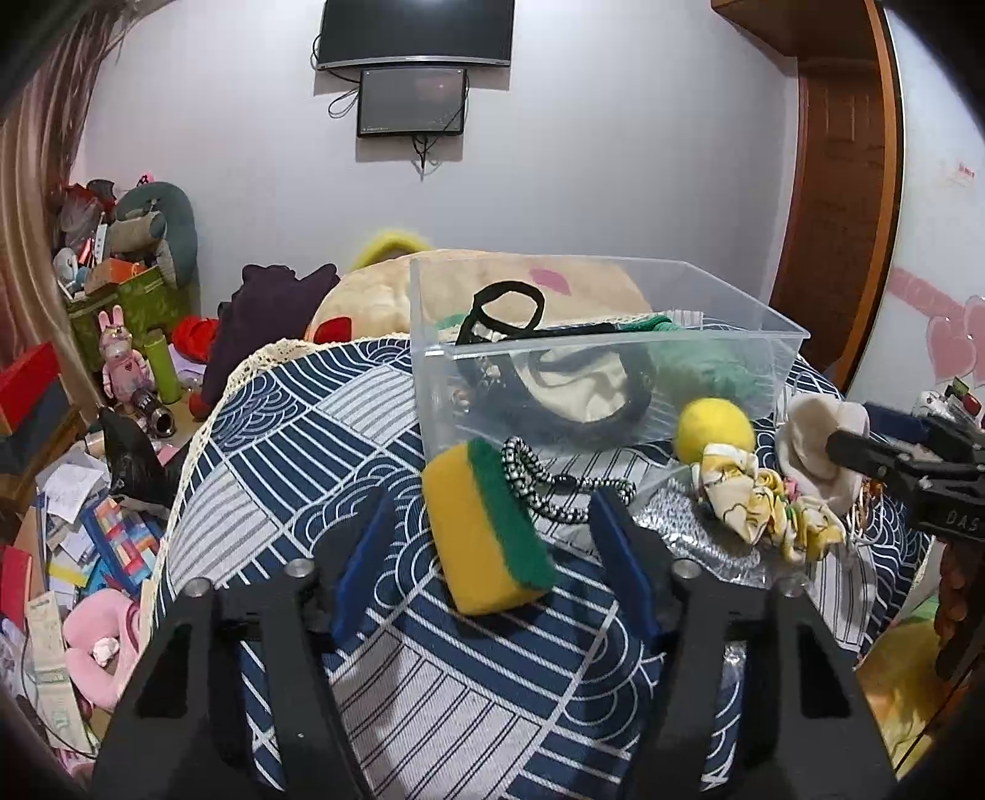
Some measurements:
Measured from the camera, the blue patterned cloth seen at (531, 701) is ten centimetres away.
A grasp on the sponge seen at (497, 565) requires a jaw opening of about four centimetres.
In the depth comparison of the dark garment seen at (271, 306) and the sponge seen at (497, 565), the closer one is the sponge.
